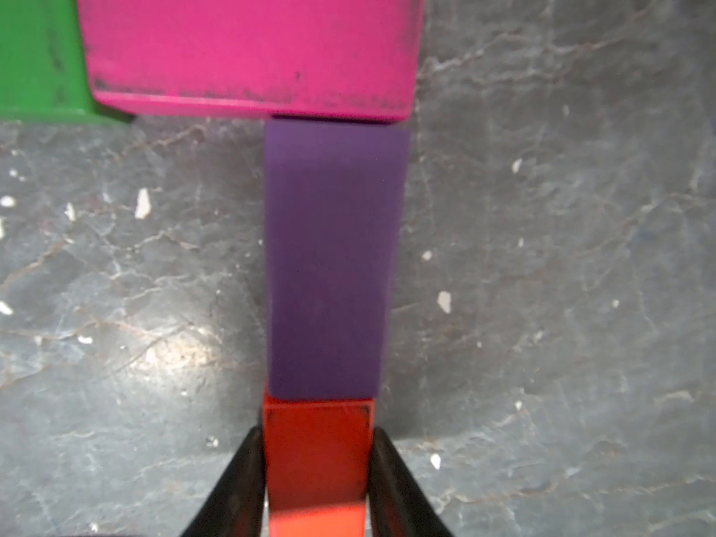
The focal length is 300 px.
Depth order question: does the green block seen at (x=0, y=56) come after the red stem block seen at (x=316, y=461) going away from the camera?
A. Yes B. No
B
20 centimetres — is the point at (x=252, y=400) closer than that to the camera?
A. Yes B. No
A
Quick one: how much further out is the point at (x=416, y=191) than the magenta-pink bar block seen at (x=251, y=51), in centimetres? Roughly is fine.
3 centimetres
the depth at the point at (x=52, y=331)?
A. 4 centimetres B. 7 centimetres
B
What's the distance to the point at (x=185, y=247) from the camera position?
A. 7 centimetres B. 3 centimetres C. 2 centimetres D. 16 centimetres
A
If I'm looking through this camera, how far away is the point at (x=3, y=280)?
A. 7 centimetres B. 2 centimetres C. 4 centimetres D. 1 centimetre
A
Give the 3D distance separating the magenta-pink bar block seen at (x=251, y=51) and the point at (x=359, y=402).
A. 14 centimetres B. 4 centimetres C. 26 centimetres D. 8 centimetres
D
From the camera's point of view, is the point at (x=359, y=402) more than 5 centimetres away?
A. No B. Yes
B
